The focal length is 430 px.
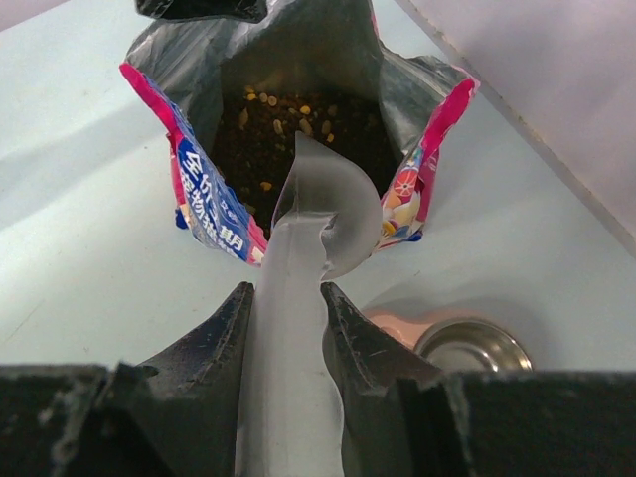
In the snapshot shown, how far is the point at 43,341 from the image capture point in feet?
1.54

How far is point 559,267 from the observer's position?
0.54 m

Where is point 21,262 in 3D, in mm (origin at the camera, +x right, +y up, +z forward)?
(-364, -30, 497)

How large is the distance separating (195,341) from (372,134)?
0.42m

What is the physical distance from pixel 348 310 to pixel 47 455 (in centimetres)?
8.8

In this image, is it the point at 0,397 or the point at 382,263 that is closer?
the point at 0,397

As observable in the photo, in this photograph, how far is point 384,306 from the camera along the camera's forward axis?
50.9 cm

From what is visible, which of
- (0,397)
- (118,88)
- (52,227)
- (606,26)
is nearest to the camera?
(0,397)

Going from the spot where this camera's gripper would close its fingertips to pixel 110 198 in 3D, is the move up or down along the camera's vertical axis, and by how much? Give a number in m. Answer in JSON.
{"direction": "up", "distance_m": 0.070}

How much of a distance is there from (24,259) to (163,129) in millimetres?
240

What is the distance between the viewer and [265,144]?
475mm

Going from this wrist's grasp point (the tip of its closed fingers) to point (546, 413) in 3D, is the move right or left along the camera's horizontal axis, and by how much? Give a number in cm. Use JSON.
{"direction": "right", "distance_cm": 2.8}

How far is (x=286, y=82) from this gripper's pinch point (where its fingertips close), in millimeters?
356

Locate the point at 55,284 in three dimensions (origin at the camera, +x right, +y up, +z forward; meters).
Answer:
(-0.317, -0.056, 0.492)

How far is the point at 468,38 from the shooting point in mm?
617

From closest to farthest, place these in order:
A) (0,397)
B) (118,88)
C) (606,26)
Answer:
1. (0,397)
2. (606,26)
3. (118,88)

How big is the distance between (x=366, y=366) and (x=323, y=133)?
42.9 centimetres

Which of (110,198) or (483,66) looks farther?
(483,66)

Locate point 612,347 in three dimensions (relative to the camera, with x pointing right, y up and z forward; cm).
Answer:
(33.8, -12.5, 51.2)

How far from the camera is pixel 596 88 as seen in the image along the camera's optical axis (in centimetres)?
50.2

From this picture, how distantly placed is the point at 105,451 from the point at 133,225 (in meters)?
0.53

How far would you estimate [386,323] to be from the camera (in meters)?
0.46

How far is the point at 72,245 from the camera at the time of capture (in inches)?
19.98

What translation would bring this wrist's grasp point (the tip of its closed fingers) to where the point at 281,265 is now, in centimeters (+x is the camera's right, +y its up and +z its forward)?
(-0.1, 0.9, -0.9)

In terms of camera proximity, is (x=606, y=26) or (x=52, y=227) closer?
(x=606, y=26)

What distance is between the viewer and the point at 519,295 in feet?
1.72
